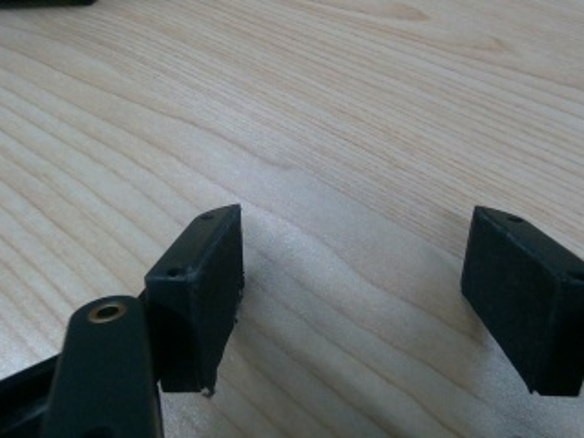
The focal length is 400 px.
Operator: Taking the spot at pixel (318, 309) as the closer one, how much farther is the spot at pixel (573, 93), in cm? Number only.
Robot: 3
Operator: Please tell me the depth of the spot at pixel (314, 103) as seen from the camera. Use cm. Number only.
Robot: 14
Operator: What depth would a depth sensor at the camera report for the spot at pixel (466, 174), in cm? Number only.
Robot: 12
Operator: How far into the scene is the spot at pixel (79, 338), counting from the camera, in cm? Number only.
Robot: 6
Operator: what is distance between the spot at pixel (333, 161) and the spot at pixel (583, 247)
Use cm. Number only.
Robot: 8
